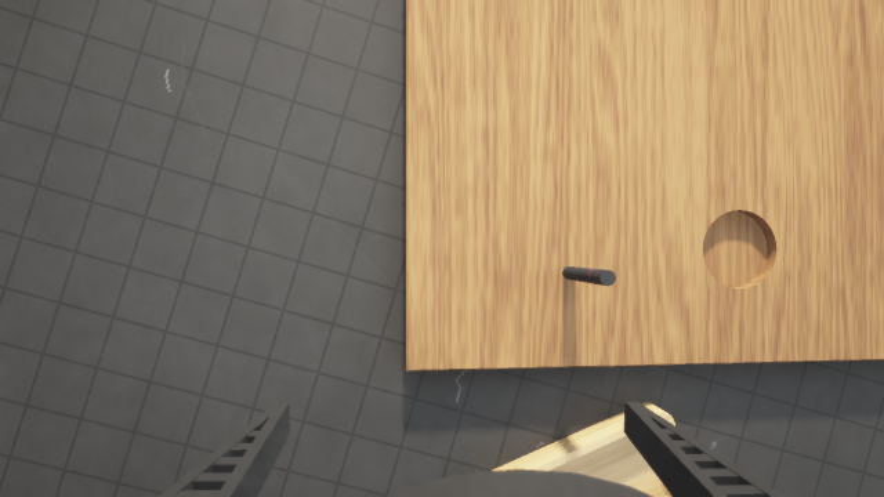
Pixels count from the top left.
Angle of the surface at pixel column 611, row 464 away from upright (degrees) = 90
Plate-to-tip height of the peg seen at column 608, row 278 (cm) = 3
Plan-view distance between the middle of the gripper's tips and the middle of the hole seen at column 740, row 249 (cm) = 11
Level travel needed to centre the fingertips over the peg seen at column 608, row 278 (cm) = 5
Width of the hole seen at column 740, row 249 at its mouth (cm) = 3
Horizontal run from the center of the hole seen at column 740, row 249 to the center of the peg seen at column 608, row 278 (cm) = 6
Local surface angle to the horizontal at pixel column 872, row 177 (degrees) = 0
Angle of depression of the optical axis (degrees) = 85
